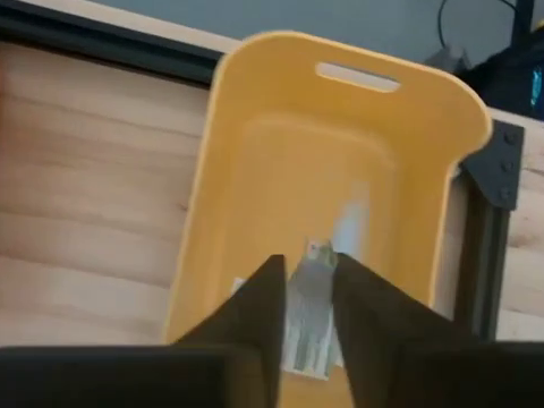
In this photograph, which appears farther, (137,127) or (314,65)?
(137,127)

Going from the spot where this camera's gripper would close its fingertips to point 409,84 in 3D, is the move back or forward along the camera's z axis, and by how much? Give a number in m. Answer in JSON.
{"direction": "forward", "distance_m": 0.084}

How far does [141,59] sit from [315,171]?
0.433 ft

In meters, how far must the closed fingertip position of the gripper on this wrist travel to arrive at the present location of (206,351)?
0.075

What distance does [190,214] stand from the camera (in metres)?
0.160

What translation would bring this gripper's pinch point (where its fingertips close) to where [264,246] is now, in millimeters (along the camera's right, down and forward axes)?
(-16, 9, 132)

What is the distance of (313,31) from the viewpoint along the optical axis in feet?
3.793

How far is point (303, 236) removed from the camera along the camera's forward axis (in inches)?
9.63

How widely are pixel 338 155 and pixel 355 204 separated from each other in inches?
1.39

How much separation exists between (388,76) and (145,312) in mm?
198

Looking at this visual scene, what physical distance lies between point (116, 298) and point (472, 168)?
0.811 ft

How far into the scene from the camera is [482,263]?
24.6 centimetres

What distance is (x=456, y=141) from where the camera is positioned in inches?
8.12

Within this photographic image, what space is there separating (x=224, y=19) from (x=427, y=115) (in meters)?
1.060

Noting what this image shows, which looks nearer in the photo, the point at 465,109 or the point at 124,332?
the point at 465,109

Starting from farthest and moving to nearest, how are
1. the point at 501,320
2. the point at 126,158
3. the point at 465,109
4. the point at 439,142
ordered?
the point at 501,320, the point at 126,158, the point at 439,142, the point at 465,109

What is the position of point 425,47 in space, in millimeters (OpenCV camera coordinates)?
(511, -522, 1209)

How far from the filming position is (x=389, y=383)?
7.2 centimetres

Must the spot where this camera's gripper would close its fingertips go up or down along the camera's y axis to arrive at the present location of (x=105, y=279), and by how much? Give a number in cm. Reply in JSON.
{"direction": "down", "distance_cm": 2.8}

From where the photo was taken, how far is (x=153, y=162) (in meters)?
0.238

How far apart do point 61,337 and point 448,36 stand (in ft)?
4.582

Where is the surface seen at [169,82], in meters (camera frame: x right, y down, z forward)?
(-0.068, -0.081, 0.243)

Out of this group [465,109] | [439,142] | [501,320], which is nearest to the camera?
[465,109]

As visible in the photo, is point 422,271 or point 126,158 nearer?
point 422,271

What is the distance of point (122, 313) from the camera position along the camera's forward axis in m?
0.228

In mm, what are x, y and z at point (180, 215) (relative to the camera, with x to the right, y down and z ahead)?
(-59, 8, 238)

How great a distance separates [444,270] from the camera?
0.847 feet
